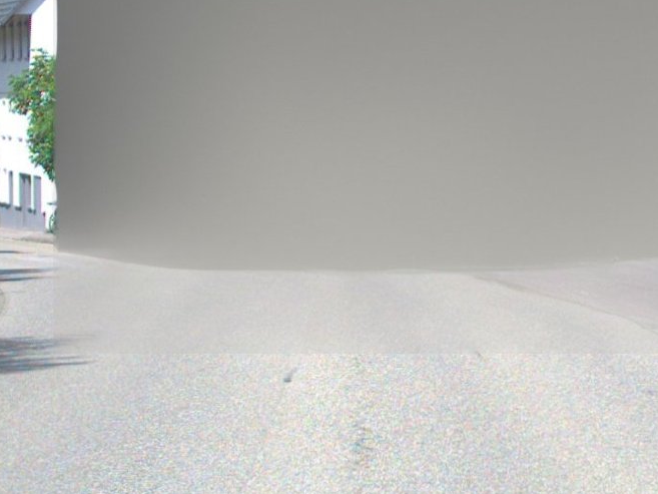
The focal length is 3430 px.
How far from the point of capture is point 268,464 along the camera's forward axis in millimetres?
18436

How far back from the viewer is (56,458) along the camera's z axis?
19.4 meters

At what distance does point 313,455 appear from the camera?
19.1 meters

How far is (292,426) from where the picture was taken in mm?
21148

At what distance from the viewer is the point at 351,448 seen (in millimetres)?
19735

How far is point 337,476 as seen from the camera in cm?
1780
